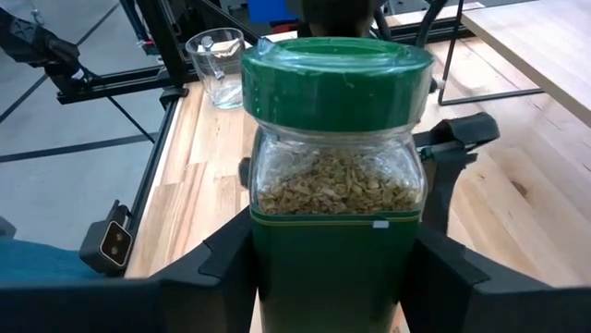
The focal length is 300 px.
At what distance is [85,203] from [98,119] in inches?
32.68

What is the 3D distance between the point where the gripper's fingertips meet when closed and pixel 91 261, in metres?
0.33

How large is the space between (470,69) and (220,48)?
1.564 ft

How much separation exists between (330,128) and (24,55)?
790 millimetres

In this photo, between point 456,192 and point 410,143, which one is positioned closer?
point 410,143

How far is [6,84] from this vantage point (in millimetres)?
2716

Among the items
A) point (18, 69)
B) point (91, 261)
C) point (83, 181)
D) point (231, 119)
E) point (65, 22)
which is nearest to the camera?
point (91, 261)

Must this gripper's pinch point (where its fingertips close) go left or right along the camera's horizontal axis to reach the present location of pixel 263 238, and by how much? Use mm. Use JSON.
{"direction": "left", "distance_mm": 19}

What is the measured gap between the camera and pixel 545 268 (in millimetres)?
304

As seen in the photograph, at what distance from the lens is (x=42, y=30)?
586 mm

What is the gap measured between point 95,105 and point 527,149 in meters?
2.65

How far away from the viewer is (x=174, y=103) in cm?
62.2

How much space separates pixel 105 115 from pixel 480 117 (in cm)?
247.7

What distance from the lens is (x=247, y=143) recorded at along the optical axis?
0.50 meters

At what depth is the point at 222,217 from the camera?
1.314 feet

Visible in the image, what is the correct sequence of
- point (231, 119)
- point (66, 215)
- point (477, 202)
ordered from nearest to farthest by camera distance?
point (477, 202) < point (231, 119) < point (66, 215)

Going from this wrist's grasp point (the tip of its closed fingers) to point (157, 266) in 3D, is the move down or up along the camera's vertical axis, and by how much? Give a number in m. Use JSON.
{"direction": "down", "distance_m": 0.100}

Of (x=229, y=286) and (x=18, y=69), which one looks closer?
(x=229, y=286)

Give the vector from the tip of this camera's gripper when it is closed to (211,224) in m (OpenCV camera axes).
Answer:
(-0.124, 0.054, 0.286)

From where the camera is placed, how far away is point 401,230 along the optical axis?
7.1 centimetres

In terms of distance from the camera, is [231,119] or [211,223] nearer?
[211,223]

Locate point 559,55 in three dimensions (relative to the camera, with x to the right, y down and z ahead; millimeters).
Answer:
(272, -117, 308)

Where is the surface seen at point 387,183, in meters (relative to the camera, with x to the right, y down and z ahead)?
(0.020, 0.003, 0.066)

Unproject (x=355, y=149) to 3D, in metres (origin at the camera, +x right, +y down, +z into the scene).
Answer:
(0.012, -0.004, 0.064)

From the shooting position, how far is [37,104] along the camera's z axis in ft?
7.81

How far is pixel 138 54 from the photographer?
2733mm

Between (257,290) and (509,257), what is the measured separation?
0.34m
